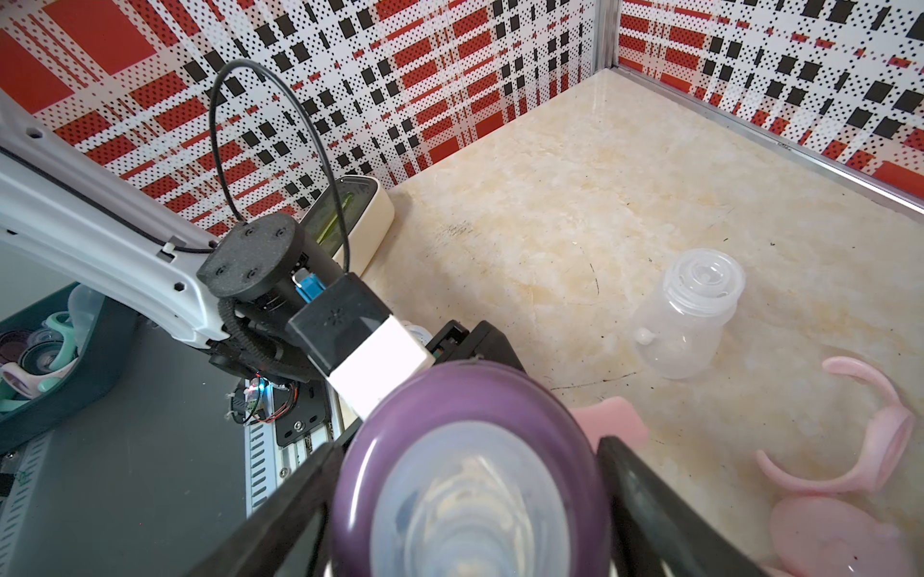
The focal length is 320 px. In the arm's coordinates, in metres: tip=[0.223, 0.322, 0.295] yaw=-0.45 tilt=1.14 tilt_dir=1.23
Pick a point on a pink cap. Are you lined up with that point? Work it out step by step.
Pink cap: at (839, 539)
Going straight down, the gripper lands at: (467, 468)
Offset right in the picture ≈ 0.222 m
Offset up in the picture ≈ -0.007 m
Picture right, in the arm's axes = (cos(yaw), sin(yaw)) = (cos(-0.45), sin(-0.45)) = (0.900, -0.435)
Picture up, in the arm's axes = (-sin(yaw), cos(yaw)) = (0.435, 0.900)
Move = offset right × picture right + offset up × picture up = 0.222 × (0.900, -0.435) + (-0.007) × (0.435, 0.900) = (0.197, -0.103) m
Target = tip + move = (0.223, 0.322) + (0.197, -0.103) = (0.420, 0.219) m
Distance to move = √(0.197² + (-0.103)²) = 0.222 m
Lined up (within 0.02 m)? 0.222 ≥ 0.02, so no
